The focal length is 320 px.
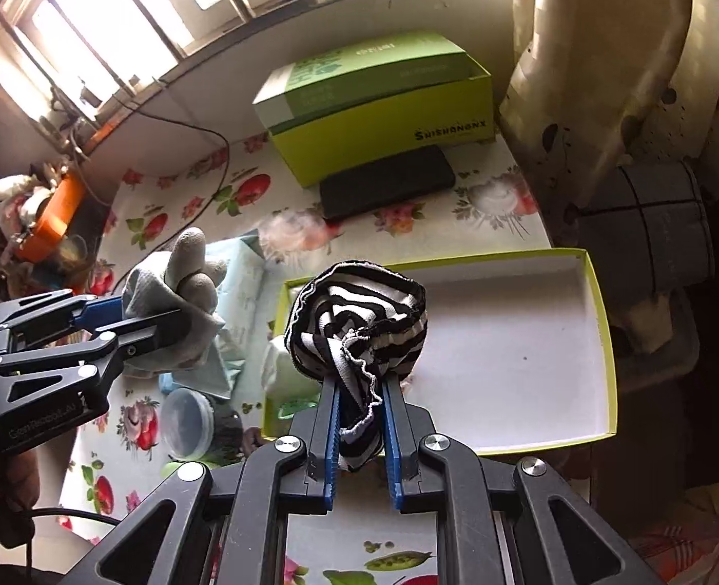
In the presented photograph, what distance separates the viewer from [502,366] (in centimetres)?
23.2

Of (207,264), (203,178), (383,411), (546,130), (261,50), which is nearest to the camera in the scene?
(383,411)

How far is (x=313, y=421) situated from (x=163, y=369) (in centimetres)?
11.6

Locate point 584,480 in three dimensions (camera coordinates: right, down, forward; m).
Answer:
(0.182, 0.149, 0.171)

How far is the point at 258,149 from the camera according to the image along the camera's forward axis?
517 millimetres

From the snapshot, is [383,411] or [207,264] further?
[207,264]

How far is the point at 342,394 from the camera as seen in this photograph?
0.108 meters

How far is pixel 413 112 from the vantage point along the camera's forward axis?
1.067 feet

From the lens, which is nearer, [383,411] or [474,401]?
[383,411]

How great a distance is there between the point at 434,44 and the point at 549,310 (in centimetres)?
31.9

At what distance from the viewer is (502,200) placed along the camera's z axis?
1.022 ft

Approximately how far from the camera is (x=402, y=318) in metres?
0.119

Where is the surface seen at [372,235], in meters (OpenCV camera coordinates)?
(0.015, -0.062, 0.342)

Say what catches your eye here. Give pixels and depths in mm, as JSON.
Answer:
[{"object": "black-and-white striped sock", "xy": [357, 325], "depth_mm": 120}, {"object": "open yellow-green box", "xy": [608, 361], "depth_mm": 178}]

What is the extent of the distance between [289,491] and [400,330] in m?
0.073

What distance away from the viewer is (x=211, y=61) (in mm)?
373

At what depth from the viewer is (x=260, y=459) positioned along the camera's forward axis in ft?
0.232

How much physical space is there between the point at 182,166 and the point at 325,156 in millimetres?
409
